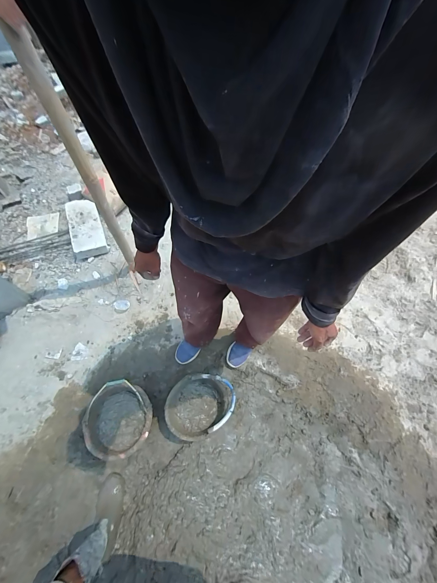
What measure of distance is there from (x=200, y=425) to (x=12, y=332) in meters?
1.096

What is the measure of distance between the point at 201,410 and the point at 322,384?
0.645 m

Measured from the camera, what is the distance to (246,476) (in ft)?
3.650

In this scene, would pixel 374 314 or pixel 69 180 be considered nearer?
pixel 374 314

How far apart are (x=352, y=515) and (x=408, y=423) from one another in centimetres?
48.7

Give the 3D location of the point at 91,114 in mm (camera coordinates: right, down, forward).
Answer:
(-164, -228, 313)

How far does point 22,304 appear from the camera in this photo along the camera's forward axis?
137.2 centimetres

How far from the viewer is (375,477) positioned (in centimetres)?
108.6

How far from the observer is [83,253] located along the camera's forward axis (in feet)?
5.064

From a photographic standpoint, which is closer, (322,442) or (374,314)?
(322,442)

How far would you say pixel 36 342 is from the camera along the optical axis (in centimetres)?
126.9

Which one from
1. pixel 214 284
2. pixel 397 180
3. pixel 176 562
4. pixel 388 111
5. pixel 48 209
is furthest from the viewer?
pixel 48 209

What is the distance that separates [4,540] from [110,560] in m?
0.404

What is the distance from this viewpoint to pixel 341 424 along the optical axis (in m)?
1.194

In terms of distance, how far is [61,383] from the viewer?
47.26 inches

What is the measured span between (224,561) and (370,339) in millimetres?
1227

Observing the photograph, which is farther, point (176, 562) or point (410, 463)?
point (410, 463)

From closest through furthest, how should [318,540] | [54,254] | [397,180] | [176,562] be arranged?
[397,180] < [176,562] < [318,540] < [54,254]

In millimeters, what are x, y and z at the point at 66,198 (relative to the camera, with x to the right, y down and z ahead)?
(-1119, -683, 1788)

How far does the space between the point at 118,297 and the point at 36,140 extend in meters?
1.682

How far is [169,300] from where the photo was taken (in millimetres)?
1451

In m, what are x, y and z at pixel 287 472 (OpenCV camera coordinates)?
(0.326, 0.850, 1.139)

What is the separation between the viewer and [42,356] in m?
1.245
